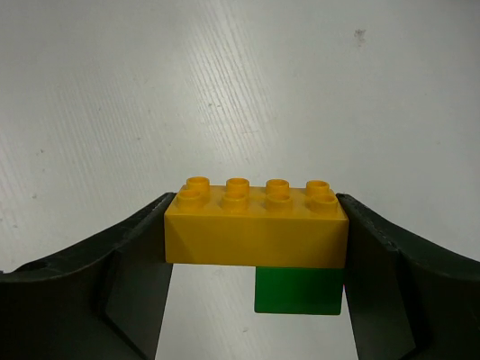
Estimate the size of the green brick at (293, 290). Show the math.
Physical span ≈ 3.0 cm
Edge pixels: (255, 290), (341, 292)
Span in the image = √((341 − 255)² + (292 − 290)²) = 86 px
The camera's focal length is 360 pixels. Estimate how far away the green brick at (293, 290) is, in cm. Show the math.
Depth = focal length × physical span ÷ span in the image = 360 × 3.0 ÷ 86 = 12.6 cm
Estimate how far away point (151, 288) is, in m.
0.11
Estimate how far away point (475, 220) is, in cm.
37.0
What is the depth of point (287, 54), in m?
0.34
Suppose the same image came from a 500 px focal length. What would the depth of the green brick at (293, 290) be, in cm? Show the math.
Depth = focal length × physical span ÷ span in the image = 500 × 3.0 ÷ 86 = 17.4 cm
